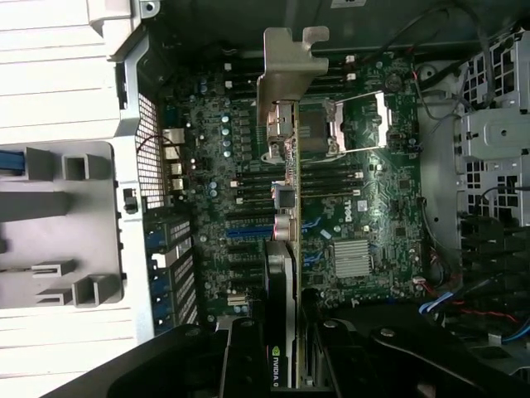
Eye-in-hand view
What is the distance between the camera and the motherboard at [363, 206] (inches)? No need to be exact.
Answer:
16 inches.
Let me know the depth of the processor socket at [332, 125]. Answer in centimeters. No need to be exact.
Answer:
39 centimeters.
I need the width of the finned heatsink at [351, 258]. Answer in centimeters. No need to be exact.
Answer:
4 centimeters.
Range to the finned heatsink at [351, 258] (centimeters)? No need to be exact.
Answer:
40 centimeters.
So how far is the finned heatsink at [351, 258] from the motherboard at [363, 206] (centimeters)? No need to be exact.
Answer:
6 centimeters.
